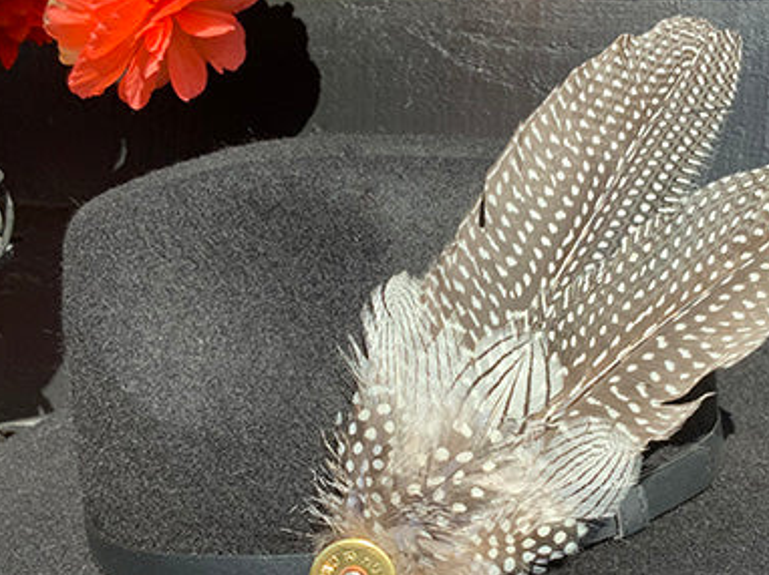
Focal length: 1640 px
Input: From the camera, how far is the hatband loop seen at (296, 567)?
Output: 18.3 inches
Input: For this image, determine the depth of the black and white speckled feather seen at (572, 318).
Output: 18.6 inches
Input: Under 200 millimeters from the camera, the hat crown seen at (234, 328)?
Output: No
